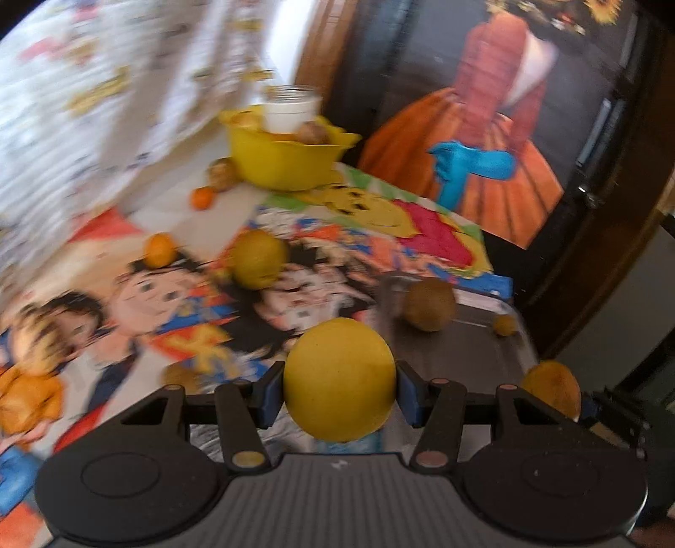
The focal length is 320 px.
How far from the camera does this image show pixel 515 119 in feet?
2.11

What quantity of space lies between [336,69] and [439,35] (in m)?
0.33

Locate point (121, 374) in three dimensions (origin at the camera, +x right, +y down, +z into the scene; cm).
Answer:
(-16.2, 6.0, 18.6)

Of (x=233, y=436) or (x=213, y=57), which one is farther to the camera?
(x=213, y=57)

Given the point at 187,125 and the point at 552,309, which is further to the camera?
the point at 552,309

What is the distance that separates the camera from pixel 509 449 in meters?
0.06

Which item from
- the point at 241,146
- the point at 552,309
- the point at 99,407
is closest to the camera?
the point at 99,407

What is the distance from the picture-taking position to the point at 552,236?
839 millimetres

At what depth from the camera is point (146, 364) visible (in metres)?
0.20

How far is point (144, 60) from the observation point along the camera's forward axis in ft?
0.60

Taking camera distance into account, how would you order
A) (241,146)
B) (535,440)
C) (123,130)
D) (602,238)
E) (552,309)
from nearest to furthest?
(535,440)
(123,130)
(241,146)
(602,238)
(552,309)

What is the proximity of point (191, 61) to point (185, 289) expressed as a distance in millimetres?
270

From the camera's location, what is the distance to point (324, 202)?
0.48 meters

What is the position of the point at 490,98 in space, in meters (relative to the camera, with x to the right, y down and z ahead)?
(0.388, -0.501, 0.624)

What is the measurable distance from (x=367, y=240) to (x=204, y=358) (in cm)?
26.0

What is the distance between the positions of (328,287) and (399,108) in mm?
606

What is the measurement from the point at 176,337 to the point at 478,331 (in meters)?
0.32

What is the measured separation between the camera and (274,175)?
41.9 cm

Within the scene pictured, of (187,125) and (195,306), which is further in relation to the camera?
(187,125)

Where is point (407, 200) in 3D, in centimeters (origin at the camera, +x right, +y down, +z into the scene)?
(13.2, -18.1, 58.3)

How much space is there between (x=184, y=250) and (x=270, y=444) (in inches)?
8.82

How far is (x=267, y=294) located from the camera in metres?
0.30

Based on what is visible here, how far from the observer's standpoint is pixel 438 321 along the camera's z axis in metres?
0.30
